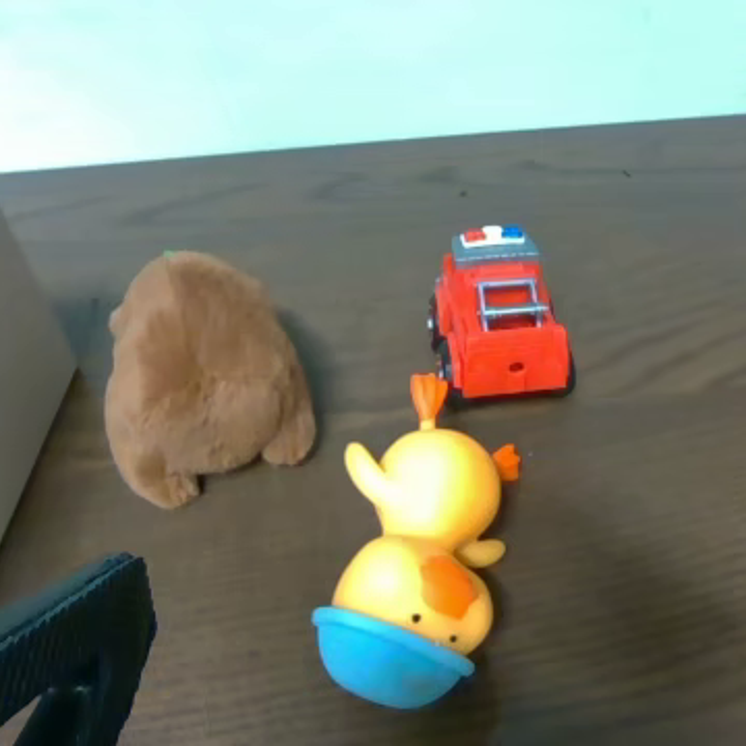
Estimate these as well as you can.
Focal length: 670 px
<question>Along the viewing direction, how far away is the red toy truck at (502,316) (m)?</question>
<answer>Roughly 0.306m.</answer>
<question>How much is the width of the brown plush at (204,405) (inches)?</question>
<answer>I'd estimate 3.1in.</answer>
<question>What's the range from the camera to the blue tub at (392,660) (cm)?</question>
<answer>Maybe 20.2cm.</answer>
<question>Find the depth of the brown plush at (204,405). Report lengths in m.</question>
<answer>That's 0.276m.</answer>
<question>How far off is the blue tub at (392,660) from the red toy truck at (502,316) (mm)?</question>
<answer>About 158mm.</answer>
